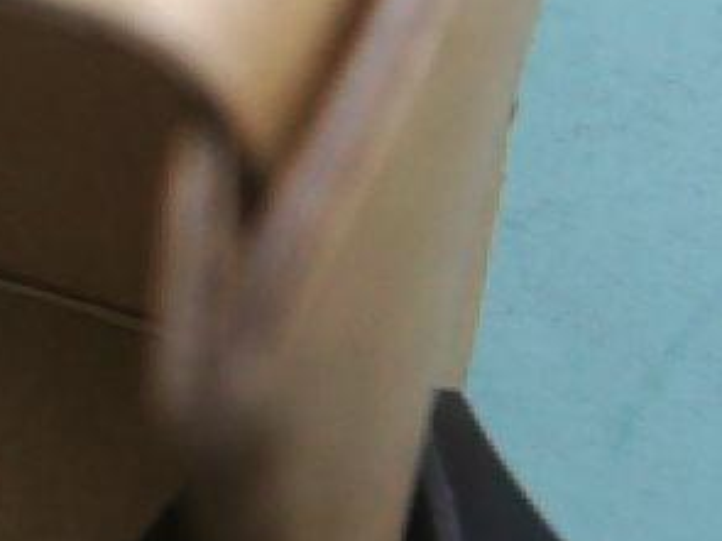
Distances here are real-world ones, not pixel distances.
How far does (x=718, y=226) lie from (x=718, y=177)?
0.011m

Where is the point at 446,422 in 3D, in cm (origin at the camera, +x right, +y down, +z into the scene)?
(0.8, 1.4, 11.1)

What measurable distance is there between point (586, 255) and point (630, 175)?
0.070 feet

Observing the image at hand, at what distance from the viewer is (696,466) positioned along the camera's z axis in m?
0.228

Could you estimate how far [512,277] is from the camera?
0.242 meters

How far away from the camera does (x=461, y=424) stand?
0.356 ft

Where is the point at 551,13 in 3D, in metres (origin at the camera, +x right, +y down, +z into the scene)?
(0.043, -0.058, 0.268)

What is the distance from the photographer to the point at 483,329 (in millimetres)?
238

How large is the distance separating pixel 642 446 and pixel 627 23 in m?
0.095

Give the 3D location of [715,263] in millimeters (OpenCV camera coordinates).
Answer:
(71, -2, 244)

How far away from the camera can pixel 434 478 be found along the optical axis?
99mm

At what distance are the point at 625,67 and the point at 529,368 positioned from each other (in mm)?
73

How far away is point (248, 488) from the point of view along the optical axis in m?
0.097

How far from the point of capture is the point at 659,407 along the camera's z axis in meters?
0.232

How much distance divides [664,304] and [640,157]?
0.033m

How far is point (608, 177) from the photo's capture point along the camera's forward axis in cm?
25.2

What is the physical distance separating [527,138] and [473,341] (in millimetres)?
50

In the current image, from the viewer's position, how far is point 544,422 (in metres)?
0.231
